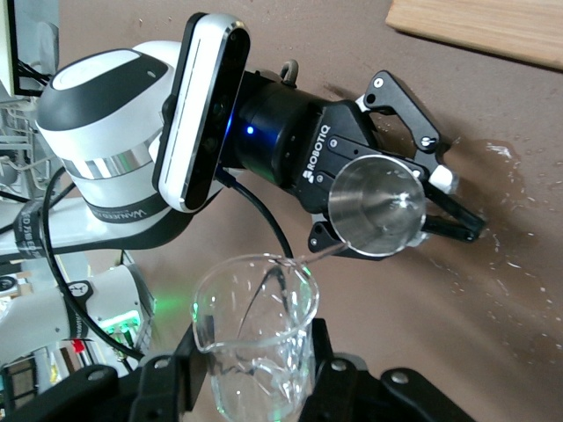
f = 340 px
depth offset the spot at pixel (501, 225) relative to the spot at pixel (369, 184) (centimeters): 7.0
farthest of the spot at pixel (178, 131) and the spot at pixel (159, 370): spot at pixel (178, 131)
the spot at pixel (387, 35) depth value (centimeters): 29.1
which nearer the spot at pixel (385, 60) or the spot at pixel (134, 329): spot at pixel (385, 60)
